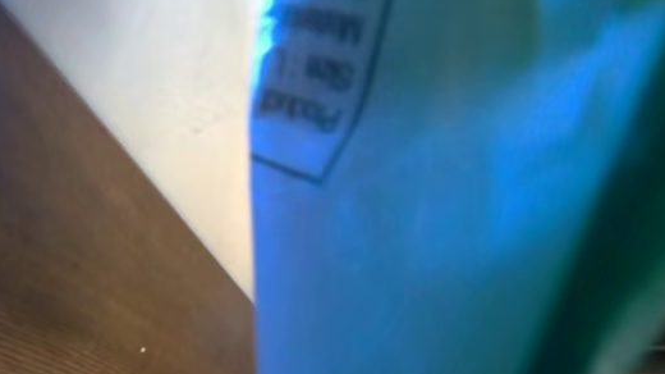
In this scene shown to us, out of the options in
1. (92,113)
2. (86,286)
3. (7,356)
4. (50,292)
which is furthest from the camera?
(92,113)

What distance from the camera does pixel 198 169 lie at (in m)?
0.288

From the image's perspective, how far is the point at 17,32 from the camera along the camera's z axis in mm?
204

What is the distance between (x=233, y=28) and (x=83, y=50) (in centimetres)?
8.4

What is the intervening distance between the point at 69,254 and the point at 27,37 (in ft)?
0.375

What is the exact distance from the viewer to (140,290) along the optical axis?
27.2 cm

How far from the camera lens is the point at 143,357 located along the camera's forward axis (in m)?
0.266

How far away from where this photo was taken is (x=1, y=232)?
18.2 centimetres

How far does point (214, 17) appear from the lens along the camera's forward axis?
0.206 m

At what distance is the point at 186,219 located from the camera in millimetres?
333

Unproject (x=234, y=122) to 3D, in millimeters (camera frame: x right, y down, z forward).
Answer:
(-60, -39, 254)

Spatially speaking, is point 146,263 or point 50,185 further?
point 146,263

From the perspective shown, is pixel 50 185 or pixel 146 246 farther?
pixel 146 246

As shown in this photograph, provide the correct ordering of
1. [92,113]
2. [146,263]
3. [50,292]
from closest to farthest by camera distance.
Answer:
[50,292]
[92,113]
[146,263]

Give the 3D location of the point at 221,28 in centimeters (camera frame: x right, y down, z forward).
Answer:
(-5.6, -8.0, 21.1)

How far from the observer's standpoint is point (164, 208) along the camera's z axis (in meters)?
0.310

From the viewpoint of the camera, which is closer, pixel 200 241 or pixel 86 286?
pixel 86 286

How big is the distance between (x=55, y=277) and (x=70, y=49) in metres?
0.121

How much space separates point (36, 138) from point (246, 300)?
0.284m

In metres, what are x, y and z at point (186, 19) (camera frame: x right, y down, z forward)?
(-0.073, -0.083, 0.207)

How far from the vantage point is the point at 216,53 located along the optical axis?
0.220 metres

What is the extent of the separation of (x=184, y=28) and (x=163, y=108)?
0.185 feet

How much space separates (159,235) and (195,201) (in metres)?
0.036
